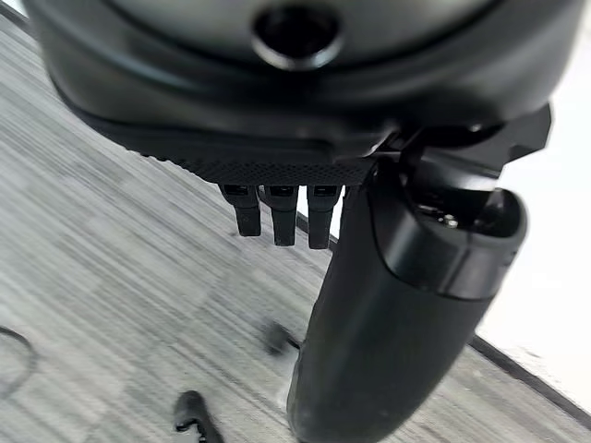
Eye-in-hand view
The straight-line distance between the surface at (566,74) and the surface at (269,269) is 52 cm.
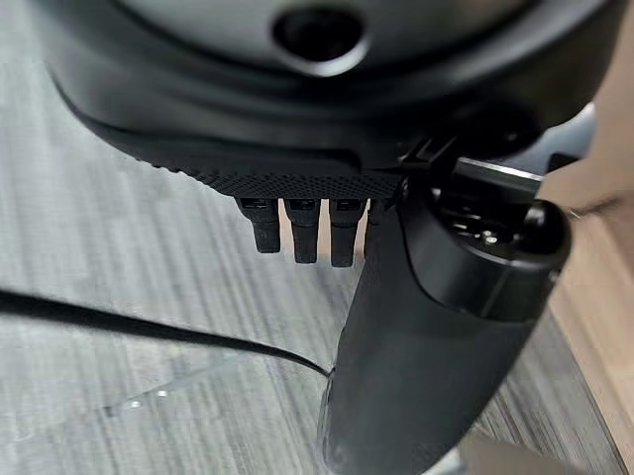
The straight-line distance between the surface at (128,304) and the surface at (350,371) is 62 cm.
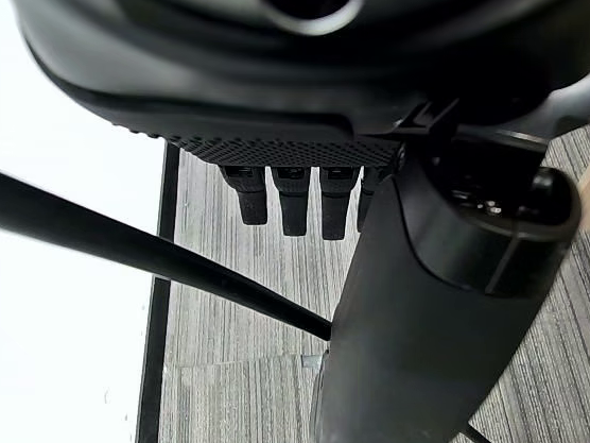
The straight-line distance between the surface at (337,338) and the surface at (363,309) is 2 cm.
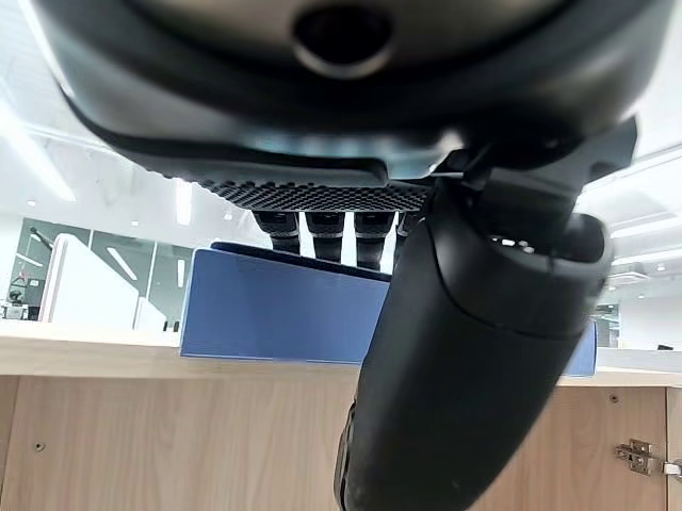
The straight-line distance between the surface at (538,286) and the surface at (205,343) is 11 cm.
